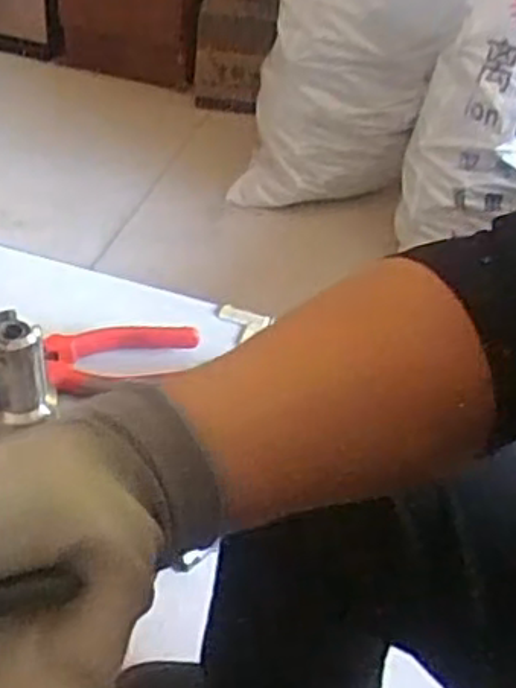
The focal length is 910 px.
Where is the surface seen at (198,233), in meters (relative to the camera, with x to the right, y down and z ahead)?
(-0.097, -0.175, 1.458)

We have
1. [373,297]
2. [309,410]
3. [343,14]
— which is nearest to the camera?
[309,410]

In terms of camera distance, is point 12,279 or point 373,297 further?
point 12,279

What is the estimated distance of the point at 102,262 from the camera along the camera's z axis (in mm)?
1407

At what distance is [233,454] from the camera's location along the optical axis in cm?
33.6

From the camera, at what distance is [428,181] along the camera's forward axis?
4.000 feet

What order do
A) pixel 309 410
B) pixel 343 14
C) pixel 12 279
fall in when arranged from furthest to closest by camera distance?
pixel 343 14, pixel 12 279, pixel 309 410

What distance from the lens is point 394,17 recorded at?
1.247m

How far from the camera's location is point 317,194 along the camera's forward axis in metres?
1.416

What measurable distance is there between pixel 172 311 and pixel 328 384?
1.118ft

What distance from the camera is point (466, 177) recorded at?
1.186 meters

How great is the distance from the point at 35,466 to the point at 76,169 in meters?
1.354

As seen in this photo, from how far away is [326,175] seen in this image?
139.0 centimetres

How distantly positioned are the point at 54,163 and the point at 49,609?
4.512 ft

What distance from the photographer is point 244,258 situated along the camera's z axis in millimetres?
1438

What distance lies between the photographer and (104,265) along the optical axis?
1412 millimetres

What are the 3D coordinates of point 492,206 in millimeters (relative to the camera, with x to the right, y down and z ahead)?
(286, -169, 1191)

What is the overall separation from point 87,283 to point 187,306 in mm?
82

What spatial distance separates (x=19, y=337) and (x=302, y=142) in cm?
95.0

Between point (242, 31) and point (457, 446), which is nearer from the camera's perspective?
point (457, 446)

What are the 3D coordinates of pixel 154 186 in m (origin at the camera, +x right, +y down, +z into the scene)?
(-0.174, -0.261, 1.515)

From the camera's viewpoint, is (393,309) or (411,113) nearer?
(393,309)

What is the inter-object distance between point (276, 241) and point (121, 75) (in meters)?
0.687
